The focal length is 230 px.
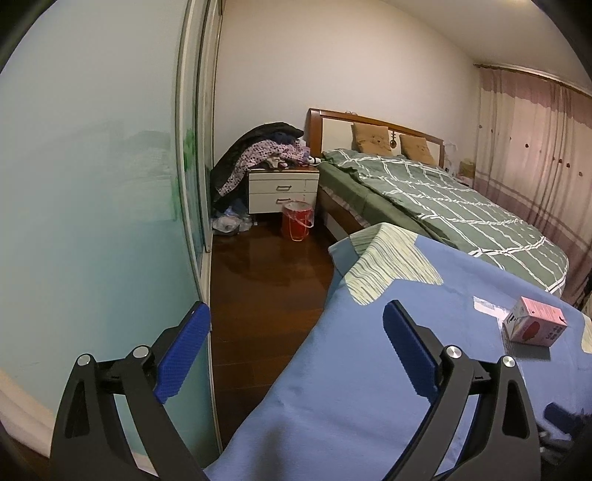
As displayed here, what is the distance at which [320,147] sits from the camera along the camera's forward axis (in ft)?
6.544

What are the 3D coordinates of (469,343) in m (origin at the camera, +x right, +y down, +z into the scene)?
(0.199, 0.113, 0.180)

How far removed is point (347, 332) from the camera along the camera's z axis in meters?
0.204

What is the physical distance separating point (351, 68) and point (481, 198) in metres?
1.849

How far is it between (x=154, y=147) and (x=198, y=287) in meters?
0.582

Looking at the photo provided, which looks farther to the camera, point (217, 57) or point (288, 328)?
point (217, 57)

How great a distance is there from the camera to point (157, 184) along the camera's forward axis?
407mm

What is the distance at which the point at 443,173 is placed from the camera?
203.4 cm

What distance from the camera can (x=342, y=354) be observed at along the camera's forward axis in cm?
18.2

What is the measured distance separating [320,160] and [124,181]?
1.880 metres

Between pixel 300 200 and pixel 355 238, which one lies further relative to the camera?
pixel 300 200

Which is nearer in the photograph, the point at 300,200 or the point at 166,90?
the point at 166,90

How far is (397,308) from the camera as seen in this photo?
0.096 metres

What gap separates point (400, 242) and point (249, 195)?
1.543m

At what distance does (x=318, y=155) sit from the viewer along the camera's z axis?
201.4 centimetres

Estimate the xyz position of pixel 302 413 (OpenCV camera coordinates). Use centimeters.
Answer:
(0.6, 12.5, 13.3)

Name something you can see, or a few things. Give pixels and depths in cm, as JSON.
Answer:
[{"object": "dark wood floor", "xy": [266, 281], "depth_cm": 138.6}]

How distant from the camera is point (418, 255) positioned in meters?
0.305
